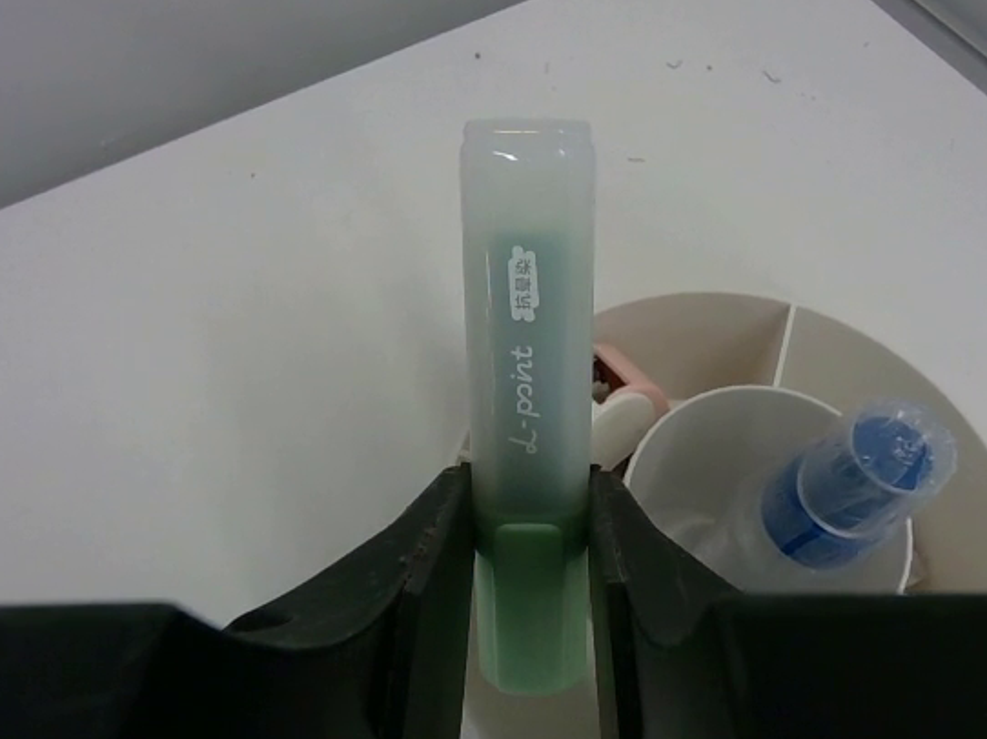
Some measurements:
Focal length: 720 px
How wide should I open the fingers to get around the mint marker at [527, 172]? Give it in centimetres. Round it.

roughly 2 centimetres

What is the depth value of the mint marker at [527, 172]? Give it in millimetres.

It's about 115 millimetres away.

